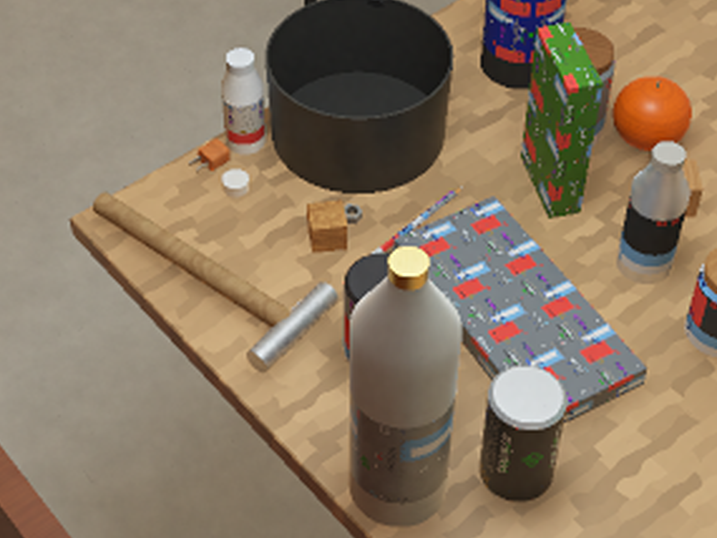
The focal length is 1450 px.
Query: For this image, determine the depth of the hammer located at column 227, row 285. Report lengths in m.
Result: 1.45 metres
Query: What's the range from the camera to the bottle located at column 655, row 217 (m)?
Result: 1.41 metres
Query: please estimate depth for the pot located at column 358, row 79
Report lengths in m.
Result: 1.67 metres
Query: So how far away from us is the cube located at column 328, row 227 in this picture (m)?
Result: 1.48 metres
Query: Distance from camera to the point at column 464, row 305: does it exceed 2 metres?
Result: no
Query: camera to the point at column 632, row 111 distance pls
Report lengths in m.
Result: 1.56 metres
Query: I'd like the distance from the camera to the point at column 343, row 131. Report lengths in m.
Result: 1.49 metres
